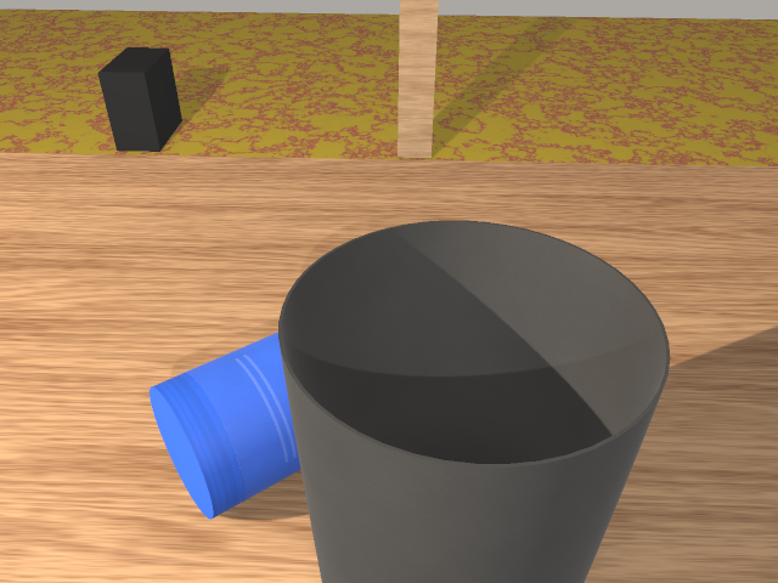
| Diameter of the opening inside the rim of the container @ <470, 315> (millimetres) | 117 |
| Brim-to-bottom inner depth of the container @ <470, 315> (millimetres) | 134 |
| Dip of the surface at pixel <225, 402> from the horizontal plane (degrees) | 23 |
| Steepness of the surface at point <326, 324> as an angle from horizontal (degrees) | 88 |
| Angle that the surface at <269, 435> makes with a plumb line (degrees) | 29 |
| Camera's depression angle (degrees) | 36 |
